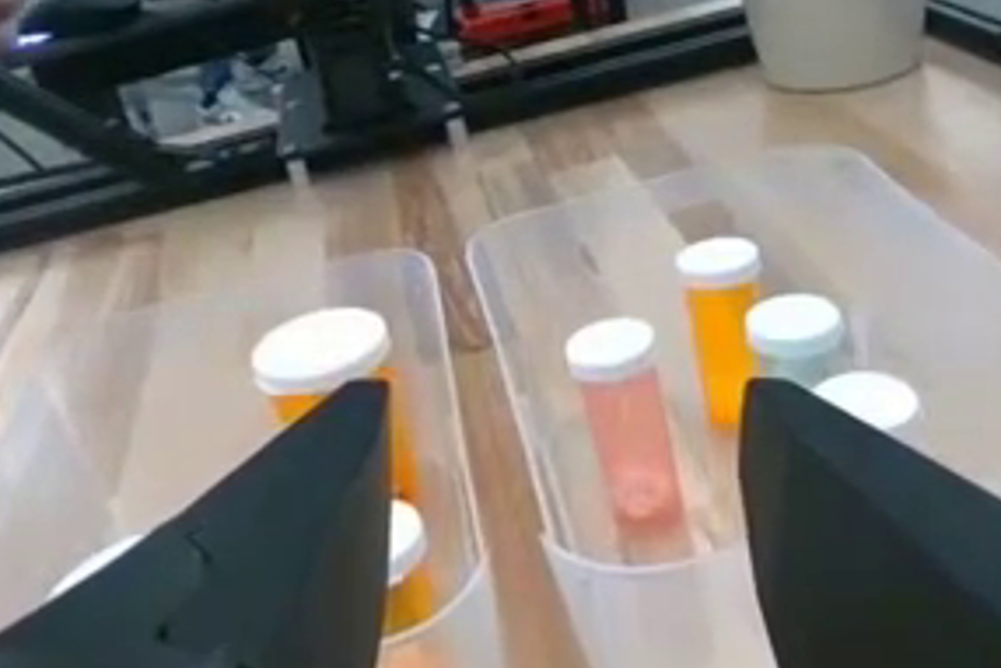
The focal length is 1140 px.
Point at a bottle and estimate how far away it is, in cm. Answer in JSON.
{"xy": [715, 264], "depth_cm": 37.1}
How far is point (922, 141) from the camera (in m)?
0.53
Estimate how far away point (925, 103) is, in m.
0.57
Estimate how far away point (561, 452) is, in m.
0.38
